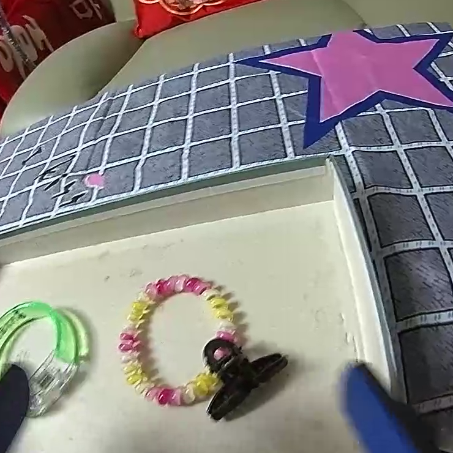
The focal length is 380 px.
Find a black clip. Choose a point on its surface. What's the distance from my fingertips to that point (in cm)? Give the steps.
Where the fingertips would meet: pixel (189, 364), depth ≈ 12.9 cm
Black clip: pixel (242, 374), depth ≈ 16.3 cm
Ahead = object depth - fingertip depth = 16.3 - 12.9 = 3.4 cm
Right of the fingertips ≈ 2.4 cm
Down from the fingertips ≈ 1.4 cm
Distance = √(ahead² + right² + down²) = √(3.4² + 2.4² + 1.4²) = 4.4 cm
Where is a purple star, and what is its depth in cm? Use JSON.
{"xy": [354, 70], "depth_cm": 28.3}
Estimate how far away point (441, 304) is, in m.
0.155
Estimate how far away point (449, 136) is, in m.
0.212
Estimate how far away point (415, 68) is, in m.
0.262
